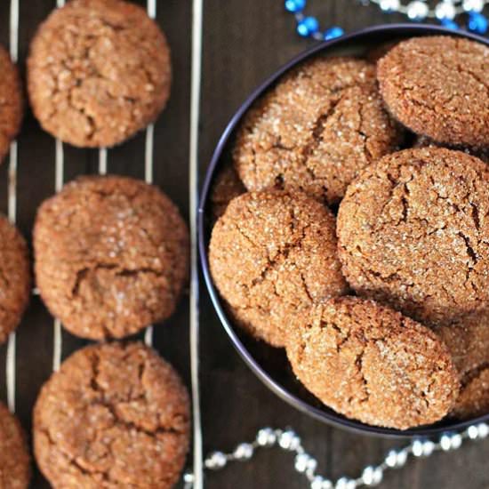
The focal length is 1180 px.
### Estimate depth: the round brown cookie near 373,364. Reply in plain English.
Somewhere near 17 inches.

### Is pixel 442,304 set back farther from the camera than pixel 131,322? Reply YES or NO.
NO

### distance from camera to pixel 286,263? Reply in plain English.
Its depth is about 18 inches.

